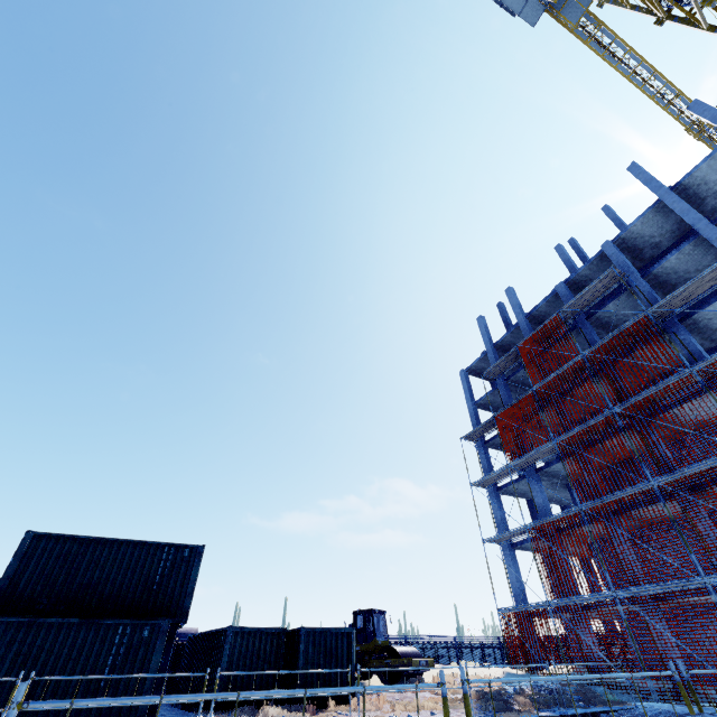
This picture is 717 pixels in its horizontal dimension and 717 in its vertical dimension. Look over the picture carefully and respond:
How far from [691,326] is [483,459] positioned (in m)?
16.5

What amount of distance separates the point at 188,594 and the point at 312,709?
19.4ft

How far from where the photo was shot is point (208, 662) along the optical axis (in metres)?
14.6

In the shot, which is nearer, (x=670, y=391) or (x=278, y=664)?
(x=278, y=664)

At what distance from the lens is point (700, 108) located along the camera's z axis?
21.7 meters

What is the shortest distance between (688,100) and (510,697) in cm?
5615

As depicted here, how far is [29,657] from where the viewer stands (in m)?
10.3

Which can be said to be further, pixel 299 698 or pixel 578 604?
pixel 578 604

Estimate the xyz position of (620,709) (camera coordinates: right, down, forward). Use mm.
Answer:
(9725, 13057, 13328)

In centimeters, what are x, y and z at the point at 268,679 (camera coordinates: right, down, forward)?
(-351, 1249, 1395)

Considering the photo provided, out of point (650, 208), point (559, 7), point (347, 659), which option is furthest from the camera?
point (559, 7)

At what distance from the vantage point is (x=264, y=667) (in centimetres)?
1409

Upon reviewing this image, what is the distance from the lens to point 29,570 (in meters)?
12.3

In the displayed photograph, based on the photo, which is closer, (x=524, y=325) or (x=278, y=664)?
(x=278, y=664)

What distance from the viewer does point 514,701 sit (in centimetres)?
1393

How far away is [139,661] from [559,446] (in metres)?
23.3

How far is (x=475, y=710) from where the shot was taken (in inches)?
495

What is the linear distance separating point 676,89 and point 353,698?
58484 millimetres

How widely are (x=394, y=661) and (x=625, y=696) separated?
10.1 m

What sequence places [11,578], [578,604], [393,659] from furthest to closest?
[578,604] > [393,659] > [11,578]

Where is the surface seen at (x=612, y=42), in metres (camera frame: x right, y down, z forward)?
(24.62, -30.71, 34.78)

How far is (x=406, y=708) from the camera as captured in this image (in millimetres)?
13023

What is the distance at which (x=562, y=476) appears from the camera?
2600 centimetres
